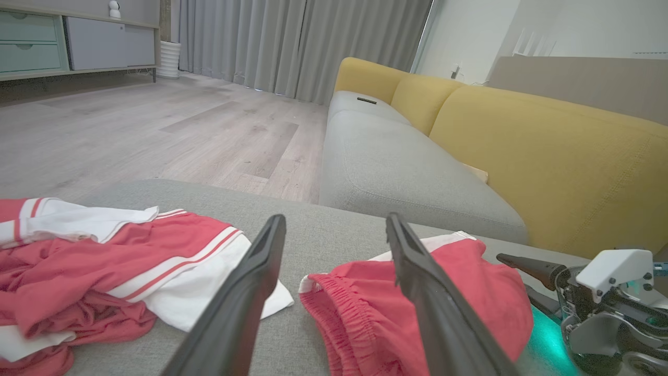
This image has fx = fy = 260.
1. Compute the depth of the spot at (132, 113) in camera coordinates. I need it in metres. Answer in JSON.
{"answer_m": 1.60}
2. Using depth, how far is the elastic waistband at (334, 292) from the spot at (317, 27)? I need it in metres. Answer in JSON.
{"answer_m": 3.73}
3. is the camera less than 0.13m away from the elastic waistband at (334, 292)
Answer in JSON.
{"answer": false}
4. Next: the spot at (92, 162) or the spot at (253, 83), which is closer to the camera? Answer in JSON.
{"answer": "spot at (92, 162)"}
5. How far from the camera would you say the spot at (317, 27) is? I need it in metres. Answer in JSON.
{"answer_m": 3.18}
